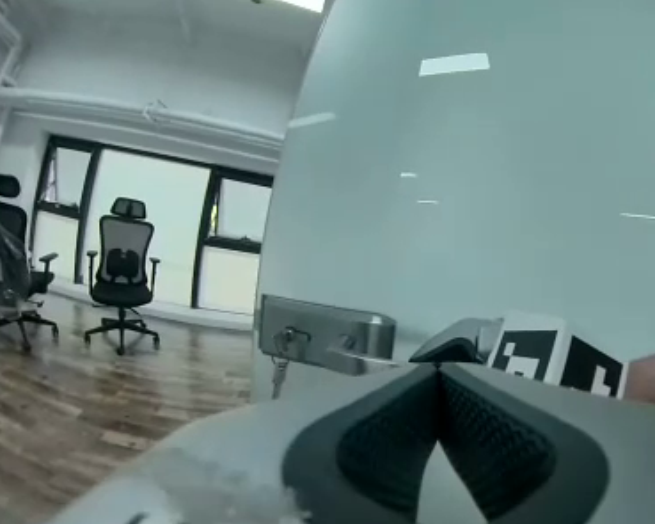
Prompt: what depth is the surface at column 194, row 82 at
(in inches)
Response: Roughly 99.3 in.

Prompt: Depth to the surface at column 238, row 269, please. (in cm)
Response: Roughly 309.5 cm.

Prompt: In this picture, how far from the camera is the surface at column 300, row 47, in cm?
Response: Roughly 253.5 cm.

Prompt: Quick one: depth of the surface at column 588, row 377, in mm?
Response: Roughly 99 mm.

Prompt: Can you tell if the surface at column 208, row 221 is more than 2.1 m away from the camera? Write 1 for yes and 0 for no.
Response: 1

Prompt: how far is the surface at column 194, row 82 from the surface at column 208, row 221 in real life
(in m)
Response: Roughly 1.457 m.

